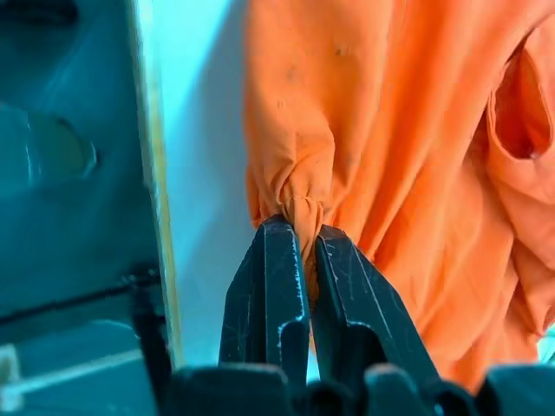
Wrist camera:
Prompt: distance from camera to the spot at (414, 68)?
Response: 0.112 metres

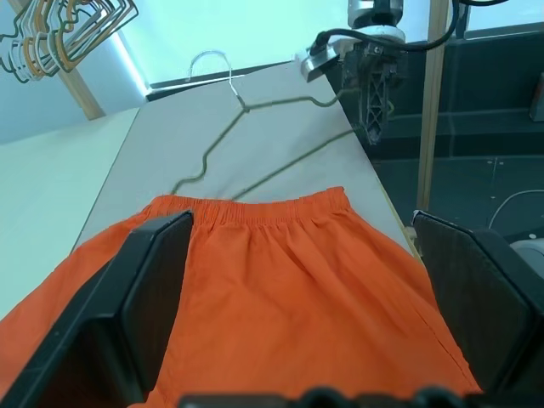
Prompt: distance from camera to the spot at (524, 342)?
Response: 0.062 metres

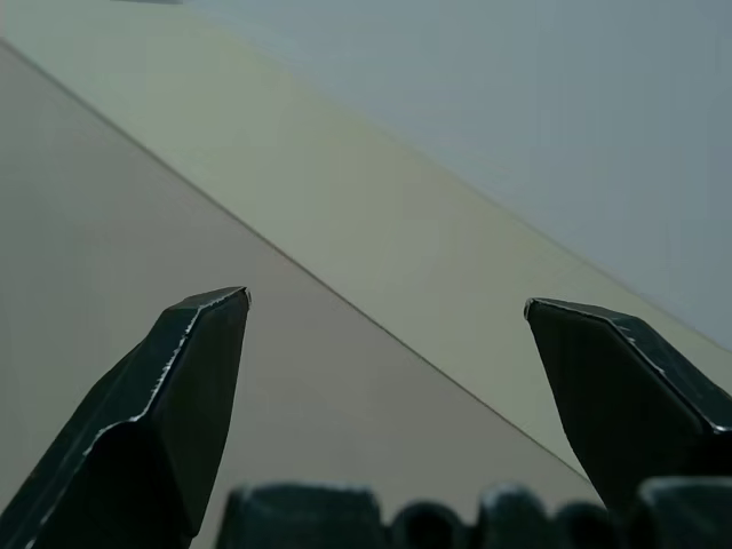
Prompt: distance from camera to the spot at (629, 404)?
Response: 0.067 metres

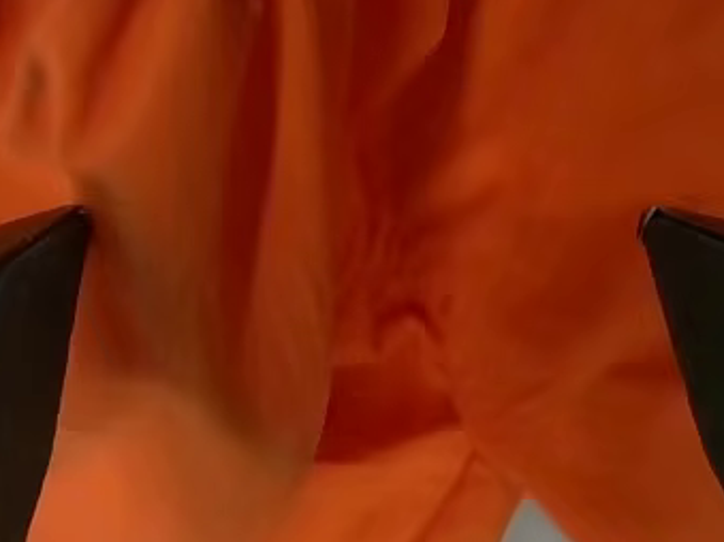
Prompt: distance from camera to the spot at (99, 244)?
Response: 0.094 metres

